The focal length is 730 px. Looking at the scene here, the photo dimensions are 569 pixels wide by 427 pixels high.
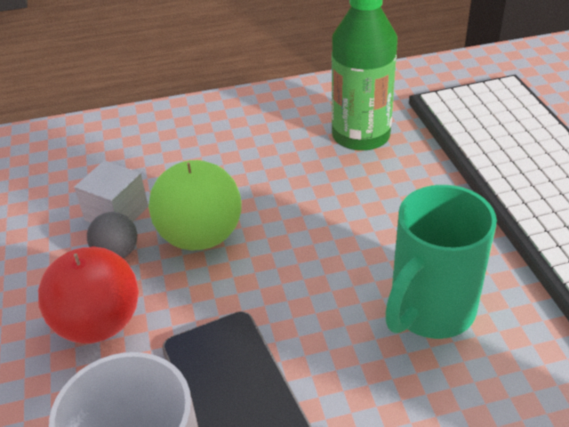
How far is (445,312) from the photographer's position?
545mm

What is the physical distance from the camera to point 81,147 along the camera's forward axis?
76.7 centimetres

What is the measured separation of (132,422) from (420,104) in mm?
462

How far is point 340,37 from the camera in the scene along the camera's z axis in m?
0.677

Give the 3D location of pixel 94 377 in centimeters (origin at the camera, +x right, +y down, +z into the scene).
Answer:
(-11.1, 9.6, 43.0)

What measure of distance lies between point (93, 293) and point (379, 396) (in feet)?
0.728

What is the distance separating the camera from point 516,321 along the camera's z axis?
57.6 cm

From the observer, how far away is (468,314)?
21.95 inches

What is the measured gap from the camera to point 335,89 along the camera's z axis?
0.714 metres

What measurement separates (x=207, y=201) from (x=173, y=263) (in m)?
0.073

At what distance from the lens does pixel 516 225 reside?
2.084 ft

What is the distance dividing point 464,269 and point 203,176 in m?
0.229

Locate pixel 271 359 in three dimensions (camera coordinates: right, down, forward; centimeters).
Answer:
(-1.0, 11.0, 55.0)

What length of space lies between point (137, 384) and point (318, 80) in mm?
489

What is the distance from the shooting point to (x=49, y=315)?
542 millimetres

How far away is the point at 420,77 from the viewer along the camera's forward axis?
0.839 metres

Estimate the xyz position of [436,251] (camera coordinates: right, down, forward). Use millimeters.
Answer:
(105, 26, 503)

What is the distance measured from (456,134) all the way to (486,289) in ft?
0.628
